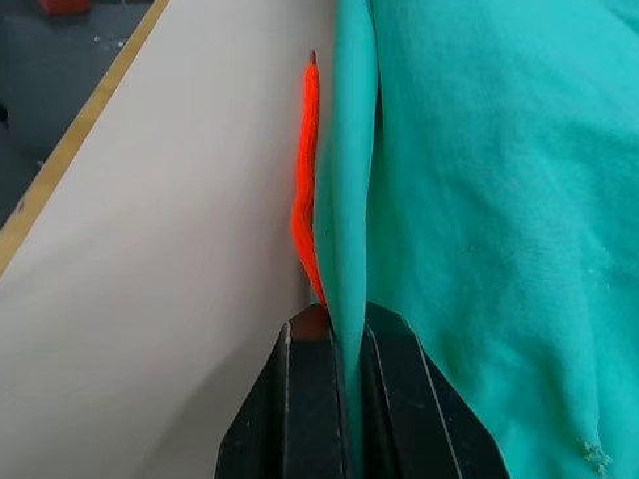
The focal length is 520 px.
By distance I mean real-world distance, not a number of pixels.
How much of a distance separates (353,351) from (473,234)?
0.117ft

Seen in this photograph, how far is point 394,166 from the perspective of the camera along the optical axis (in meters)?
0.106

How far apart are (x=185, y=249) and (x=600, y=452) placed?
0.322 ft

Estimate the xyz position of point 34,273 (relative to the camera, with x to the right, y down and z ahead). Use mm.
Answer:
(-64, 8, 114)

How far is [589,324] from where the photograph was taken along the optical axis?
9.8 cm

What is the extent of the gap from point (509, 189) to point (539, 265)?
0.015 meters

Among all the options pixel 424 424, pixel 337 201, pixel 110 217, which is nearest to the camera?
pixel 424 424

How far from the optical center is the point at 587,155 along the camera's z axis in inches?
4.30

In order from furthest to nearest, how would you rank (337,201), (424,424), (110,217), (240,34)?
(240,34) → (110,217) → (337,201) → (424,424)

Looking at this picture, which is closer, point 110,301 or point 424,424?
point 424,424

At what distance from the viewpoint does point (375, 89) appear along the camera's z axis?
0.114m

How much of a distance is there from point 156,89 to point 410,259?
0.107 m

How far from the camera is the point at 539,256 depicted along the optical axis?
95 millimetres

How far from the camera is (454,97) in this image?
0.106 meters

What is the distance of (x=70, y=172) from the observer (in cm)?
13.4

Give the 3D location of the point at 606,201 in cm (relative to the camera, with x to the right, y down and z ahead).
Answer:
(6.0, -0.8, 10.9)

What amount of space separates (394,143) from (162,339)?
0.064 metres

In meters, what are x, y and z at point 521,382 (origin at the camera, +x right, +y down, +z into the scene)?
(0.036, 0.026, 0.093)

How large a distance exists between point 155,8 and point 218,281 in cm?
11.7

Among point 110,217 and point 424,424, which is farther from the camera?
point 110,217

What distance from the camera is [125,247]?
12.5 centimetres

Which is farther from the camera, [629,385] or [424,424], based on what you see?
[629,385]

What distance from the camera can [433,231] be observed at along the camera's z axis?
0.324 feet
